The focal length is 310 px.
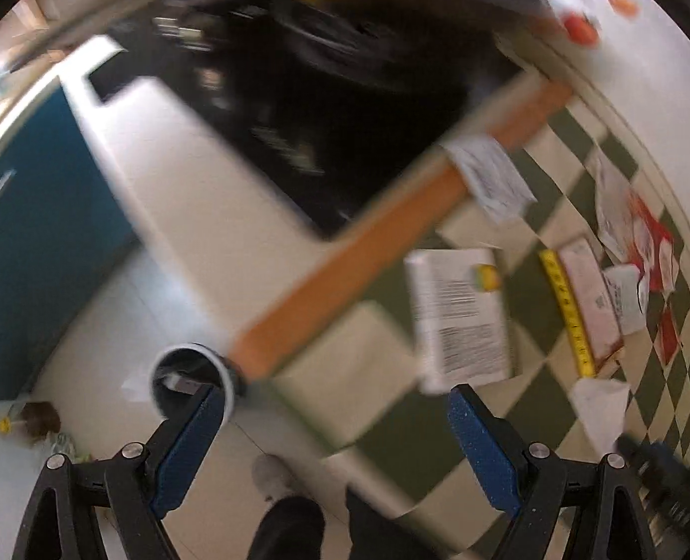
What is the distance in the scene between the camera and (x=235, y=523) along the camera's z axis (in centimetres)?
75.4

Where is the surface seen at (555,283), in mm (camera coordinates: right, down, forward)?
(181, 0, 214)

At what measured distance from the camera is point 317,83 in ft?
0.87

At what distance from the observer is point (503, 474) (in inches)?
2.44

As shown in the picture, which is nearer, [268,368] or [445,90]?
[268,368]

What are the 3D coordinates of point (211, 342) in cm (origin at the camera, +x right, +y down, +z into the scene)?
(-44.2, 20.3, 92.0)

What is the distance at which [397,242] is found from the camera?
22.7cm

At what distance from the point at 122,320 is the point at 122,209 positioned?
41.8cm

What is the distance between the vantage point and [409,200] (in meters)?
0.24

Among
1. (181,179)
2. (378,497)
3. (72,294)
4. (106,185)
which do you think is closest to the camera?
(378,497)

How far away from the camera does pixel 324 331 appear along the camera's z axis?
8.26 inches

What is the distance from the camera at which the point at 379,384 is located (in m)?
0.20

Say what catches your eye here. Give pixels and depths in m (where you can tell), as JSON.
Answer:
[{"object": "receipt-like paper", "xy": [490, 176], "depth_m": 0.240}, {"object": "yellow-edged pink packet", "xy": [585, 301], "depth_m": 0.211}, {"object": "teal cabinet", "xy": [22, 261]}, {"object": "white paper scrap", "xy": [601, 406]}, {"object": "white counter", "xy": [181, 171], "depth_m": 0.233}, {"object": "torn red-and-white wrapper", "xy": [640, 231]}]

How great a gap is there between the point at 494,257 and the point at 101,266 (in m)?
1.23

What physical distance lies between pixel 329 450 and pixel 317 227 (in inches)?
6.48

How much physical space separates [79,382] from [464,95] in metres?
1.46

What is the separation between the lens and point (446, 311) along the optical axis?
0.20 meters

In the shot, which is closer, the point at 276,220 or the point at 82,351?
the point at 276,220
